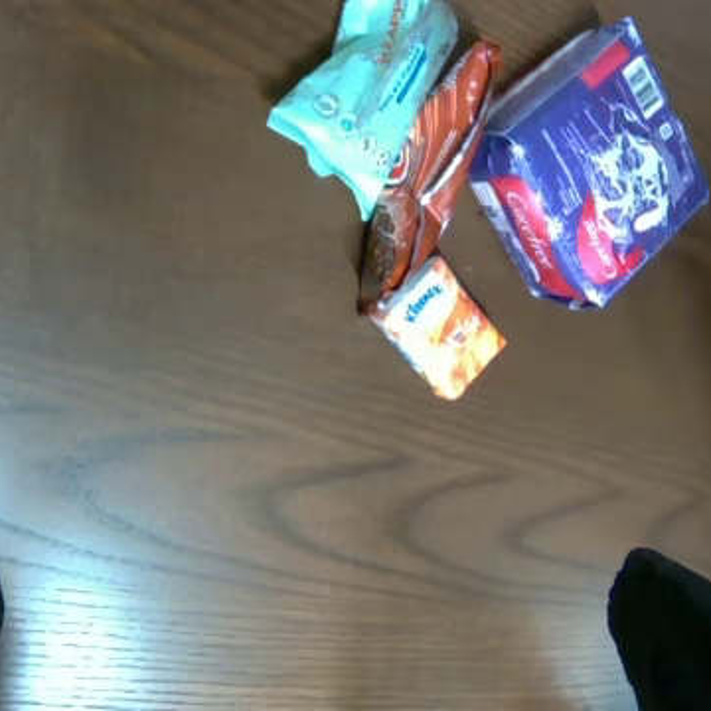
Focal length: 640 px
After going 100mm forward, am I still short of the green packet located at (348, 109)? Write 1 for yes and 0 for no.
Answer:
1
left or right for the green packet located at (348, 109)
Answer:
Confirmed: right.
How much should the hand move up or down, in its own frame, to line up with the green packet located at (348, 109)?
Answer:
It's 41mm up.
